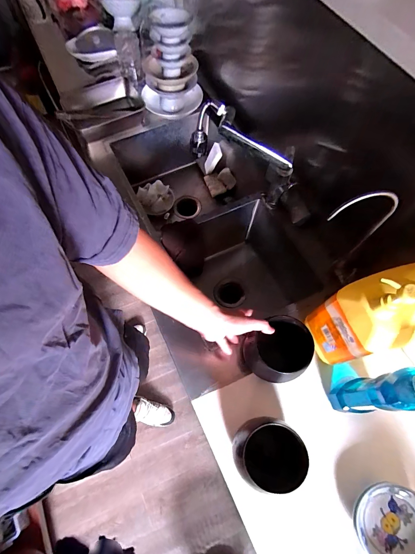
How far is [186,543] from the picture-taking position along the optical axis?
3.570 ft

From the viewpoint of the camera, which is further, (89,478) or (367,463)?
(89,478)

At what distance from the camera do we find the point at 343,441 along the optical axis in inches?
22.68

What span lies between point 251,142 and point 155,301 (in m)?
0.46

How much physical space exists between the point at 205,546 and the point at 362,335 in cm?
129.8

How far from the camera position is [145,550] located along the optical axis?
104.4cm

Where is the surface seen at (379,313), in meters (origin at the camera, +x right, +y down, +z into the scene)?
(0.268, 0.064, 0.452)

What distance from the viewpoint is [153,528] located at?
3.509 feet

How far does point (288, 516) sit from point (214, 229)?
0.75 metres

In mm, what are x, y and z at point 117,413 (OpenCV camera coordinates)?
(-176, 267, 487)

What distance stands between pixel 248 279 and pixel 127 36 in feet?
2.95

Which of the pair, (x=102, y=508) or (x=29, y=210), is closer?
(x=29, y=210)

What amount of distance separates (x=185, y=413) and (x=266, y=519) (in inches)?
33.05

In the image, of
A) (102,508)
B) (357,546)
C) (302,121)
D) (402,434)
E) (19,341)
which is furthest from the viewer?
(102,508)

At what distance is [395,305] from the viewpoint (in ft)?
1.42

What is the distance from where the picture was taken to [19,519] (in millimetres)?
920

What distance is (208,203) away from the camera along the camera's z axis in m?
1.10

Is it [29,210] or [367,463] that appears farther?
[367,463]

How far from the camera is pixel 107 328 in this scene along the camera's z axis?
45.2 cm

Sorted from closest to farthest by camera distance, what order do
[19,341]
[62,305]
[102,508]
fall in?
1. [19,341]
2. [62,305]
3. [102,508]

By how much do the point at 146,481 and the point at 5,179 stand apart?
4.688ft

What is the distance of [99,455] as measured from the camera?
51.3cm

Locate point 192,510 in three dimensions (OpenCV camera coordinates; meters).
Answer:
(-0.069, 1.087, 1.136)
